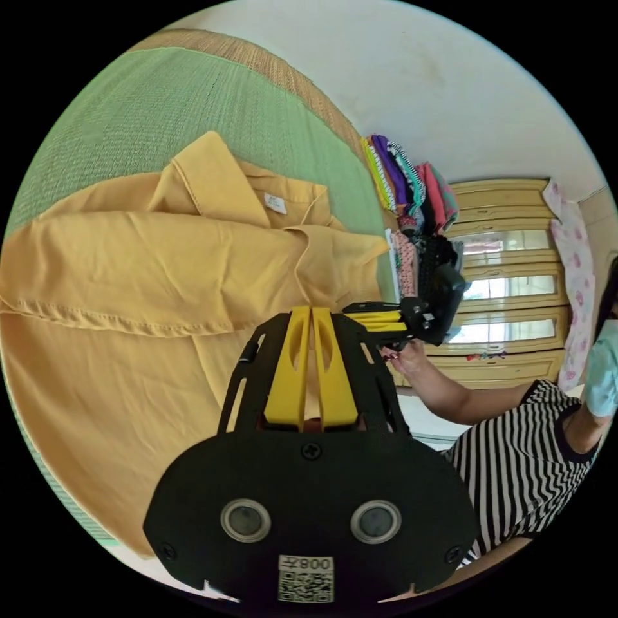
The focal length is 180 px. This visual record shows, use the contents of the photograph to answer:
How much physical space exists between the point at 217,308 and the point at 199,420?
79mm

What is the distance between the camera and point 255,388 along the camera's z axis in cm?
7.0

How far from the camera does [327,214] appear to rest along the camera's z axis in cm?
24.1

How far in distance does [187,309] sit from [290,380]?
7.5 cm

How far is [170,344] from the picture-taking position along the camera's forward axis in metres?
0.09

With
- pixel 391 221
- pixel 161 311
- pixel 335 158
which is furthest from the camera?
pixel 391 221

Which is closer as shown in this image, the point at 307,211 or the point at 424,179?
the point at 307,211

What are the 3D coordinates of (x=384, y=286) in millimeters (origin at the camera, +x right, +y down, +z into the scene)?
(204, -77, 482)

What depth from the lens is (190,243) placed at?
85 millimetres

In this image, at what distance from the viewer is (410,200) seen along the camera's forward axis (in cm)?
51.9

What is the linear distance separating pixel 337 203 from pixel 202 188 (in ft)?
0.85

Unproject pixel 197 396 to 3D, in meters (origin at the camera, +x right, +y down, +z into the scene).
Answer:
(-0.076, 0.054, 0.098)

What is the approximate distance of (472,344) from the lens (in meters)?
0.96

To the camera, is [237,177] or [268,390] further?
[237,177]

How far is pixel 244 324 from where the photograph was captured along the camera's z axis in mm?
127

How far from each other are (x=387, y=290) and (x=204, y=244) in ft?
1.64

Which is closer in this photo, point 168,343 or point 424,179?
point 168,343

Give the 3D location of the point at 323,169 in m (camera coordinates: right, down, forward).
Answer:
(0.020, -0.251, 0.258)

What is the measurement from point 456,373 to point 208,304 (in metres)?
1.52

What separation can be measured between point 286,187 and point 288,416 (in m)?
0.23

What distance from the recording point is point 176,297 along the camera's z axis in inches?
3.44

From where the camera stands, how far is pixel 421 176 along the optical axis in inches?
25.77

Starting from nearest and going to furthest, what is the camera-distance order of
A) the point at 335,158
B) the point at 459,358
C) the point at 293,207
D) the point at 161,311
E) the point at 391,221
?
the point at 161,311, the point at 293,207, the point at 335,158, the point at 391,221, the point at 459,358
